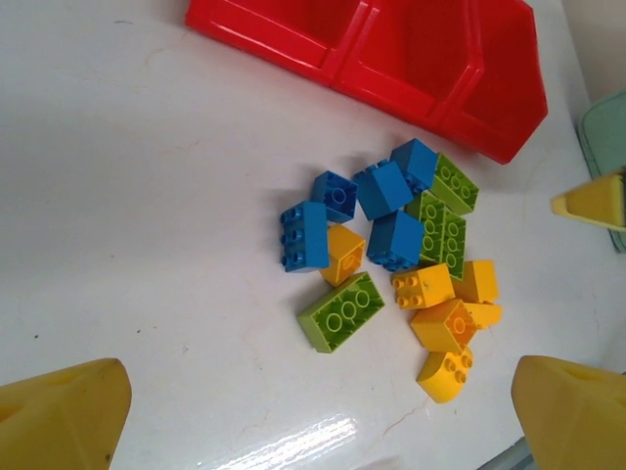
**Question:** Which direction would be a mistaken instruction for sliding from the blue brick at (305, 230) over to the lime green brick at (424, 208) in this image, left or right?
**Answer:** Left.

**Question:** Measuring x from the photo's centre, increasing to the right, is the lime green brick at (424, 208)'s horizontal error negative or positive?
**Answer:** Positive.

